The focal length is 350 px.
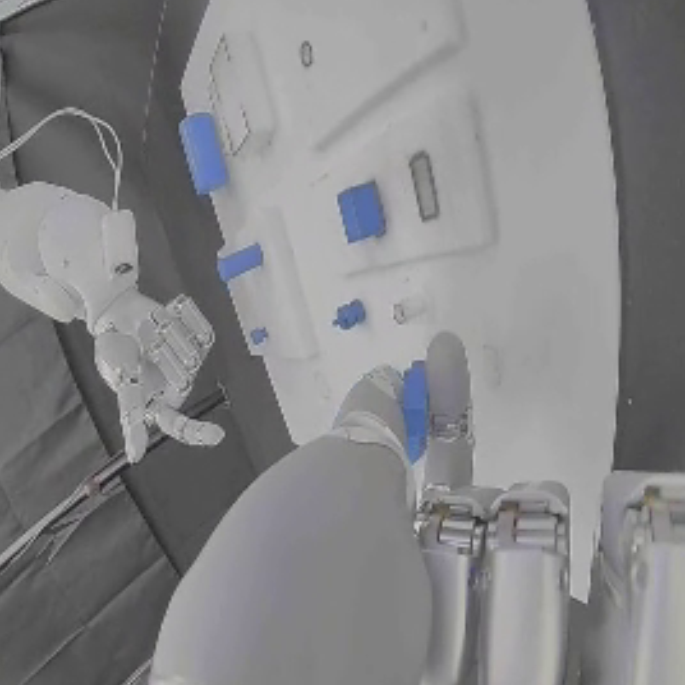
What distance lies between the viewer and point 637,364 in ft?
0.35

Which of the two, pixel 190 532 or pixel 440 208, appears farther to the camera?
pixel 190 532

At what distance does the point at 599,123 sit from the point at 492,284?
7.2 centimetres

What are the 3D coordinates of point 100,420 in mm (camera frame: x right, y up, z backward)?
(-787, -157, -982)

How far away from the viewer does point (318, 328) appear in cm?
30.0

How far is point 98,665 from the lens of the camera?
801 mm

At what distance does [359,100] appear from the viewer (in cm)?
16.9

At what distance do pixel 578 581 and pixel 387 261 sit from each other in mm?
179

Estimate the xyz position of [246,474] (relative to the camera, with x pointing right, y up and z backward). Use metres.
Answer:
(-0.368, -0.381, -1.245)

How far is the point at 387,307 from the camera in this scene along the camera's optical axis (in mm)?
217

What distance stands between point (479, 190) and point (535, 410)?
0.08 m

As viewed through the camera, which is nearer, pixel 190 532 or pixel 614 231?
pixel 614 231

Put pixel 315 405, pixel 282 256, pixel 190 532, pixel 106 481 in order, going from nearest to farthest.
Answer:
pixel 282 256 → pixel 315 405 → pixel 106 481 → pixel 190 532

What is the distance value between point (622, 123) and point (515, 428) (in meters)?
0.12

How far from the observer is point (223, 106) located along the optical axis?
10.52 inches

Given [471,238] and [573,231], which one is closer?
[573,231]

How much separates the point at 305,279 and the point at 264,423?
0.34 m

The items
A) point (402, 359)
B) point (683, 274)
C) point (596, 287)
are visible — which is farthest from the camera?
point (402, 359)

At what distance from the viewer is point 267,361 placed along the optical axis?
45.0 cm

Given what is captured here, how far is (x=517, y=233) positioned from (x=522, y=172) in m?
0.02

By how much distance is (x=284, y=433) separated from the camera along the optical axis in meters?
0.50

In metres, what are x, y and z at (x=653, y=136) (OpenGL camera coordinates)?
(0.098, 0.063, -0.083)

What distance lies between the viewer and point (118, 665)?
846 mm
